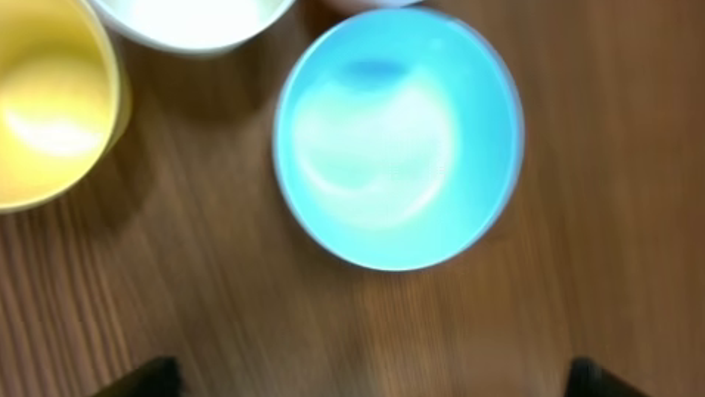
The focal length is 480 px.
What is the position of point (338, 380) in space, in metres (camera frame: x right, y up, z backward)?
(-0.008, -0.106, -0.276)

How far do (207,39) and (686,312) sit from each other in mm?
375

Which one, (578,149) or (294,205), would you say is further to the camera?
(578,149)

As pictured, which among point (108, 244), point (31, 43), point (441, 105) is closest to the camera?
point (31, 43)

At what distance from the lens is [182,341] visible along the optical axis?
0.823ft

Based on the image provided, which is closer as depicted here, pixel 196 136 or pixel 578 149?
pixel 196 136

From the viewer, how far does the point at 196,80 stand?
23.7 cm

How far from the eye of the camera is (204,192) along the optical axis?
0.244 metres

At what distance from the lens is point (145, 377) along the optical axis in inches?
3.28

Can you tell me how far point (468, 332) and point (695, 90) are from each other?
0.751 ft

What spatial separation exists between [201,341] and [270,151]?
0.106 metres

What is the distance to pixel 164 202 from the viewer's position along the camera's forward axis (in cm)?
24.0

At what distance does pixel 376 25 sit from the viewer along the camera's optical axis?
0.726 feet

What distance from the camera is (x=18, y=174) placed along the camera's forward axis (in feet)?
0.612

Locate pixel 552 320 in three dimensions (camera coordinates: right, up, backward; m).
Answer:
(0.134, -0.082, -0.311)

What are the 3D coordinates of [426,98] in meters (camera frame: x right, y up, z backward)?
(0.042, 0.056, -0.266)

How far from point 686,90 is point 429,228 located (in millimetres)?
215

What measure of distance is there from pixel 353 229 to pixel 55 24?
16.1 cm

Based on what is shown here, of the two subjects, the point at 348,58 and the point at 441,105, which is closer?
the point at 348,58

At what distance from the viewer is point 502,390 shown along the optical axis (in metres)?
0.308

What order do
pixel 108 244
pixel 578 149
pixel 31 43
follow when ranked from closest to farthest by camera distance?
pixel 31 43
pixel 108 244
pixel 578 149

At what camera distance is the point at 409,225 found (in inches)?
10.45

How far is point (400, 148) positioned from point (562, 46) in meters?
0.122
